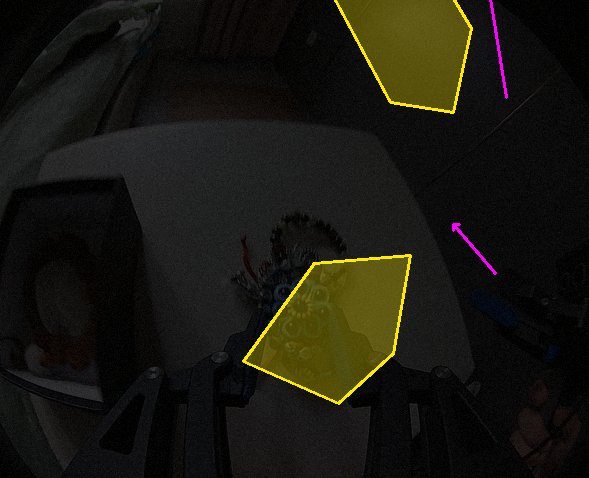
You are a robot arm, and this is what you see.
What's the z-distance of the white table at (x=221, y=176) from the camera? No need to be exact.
17 centimeters.
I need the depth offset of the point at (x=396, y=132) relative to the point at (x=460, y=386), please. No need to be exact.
54 centimeters.
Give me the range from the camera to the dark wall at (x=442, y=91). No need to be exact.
40 centimeters.
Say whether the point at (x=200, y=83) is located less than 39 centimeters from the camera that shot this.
No.
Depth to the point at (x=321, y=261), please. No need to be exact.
18 centimeters.
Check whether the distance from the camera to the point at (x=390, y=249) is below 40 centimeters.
Yes.
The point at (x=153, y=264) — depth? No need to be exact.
13 centimeters.
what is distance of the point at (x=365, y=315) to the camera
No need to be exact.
17 centimeters.
